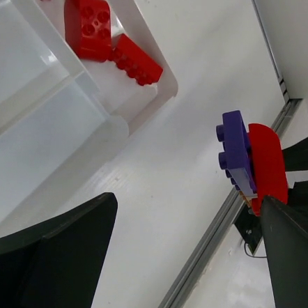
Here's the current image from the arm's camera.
The distance separating the violet-blue brick at x=237, y=157 from the fingertips is 4 centimeters.
The gap from the gripper tips to the red arched brick at x=269, y=164 is around 6 centimeters.
